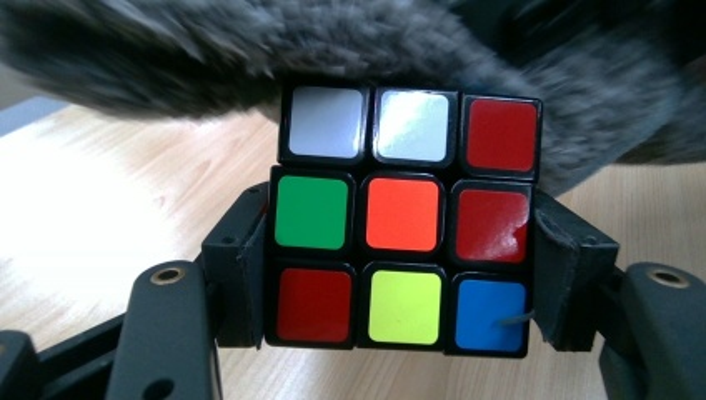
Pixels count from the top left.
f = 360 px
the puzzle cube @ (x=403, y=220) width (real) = 61 mm
